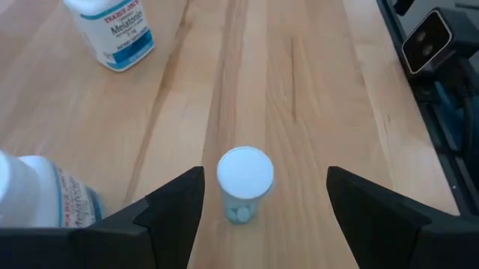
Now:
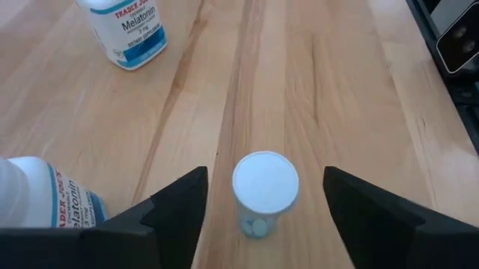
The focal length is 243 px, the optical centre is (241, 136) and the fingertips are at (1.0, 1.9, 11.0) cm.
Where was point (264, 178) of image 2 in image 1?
[244, 170]
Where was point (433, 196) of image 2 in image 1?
[394, 181]
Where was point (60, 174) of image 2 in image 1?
[62, 171]
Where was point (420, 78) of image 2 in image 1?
[388, 77]
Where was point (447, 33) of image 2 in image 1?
[411, 37]
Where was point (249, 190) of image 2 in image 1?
[232, 180]
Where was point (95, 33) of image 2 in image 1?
[84, 36]
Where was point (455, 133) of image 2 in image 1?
[415, 127]
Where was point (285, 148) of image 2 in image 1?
[266, 143]
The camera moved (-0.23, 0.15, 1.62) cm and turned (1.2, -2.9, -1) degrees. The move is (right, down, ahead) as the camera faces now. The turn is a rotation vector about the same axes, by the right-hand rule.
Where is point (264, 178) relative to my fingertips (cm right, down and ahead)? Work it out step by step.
In image 1: (244, 170)
Lens distortion: small
Corrected for the turn = (244, 170) rotated by (-1.2, 2.9, 1) degrees = (256, 175)
Disparity in x = 256 − 264 = -8 px, too small to triangulate
Depth ≈ 9.3 cm
Right of the camera = (x − centre x) × depth ÷ focal length = (264 − 241) × 9.3 ÷ 243 = 0.9 cm
Down from the camera = (y − centre y) × depth ÷ focal length = (178 − 136) × 9.3 ÷ 243 = 1.6 cm
Offset = (right, down, depth) − fingertips = (0.9, 1.6, 9.3) − (1.0, 1.9, 11.0) = (-0.1, -0.3, -1.7) cm
Would the fingertips close on that exact spot? yes
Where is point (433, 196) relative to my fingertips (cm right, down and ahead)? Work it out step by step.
In image 1: (394, 181)
Lens distortion: small, but there's too little parallax to triangulate reliably
Depth ≈ 15.5 cm
Right of the camera ≈ 12.4 cm
Down from the camera ≈ 3.9 cm
Offset = (right, down, depth) − fingertips = (12.4, 3.9, 15.5) − (1.0, 1.9, 11.0) = (11.4, 2.0, 4.5) cm
Would the fingertips close on that exact spot? no
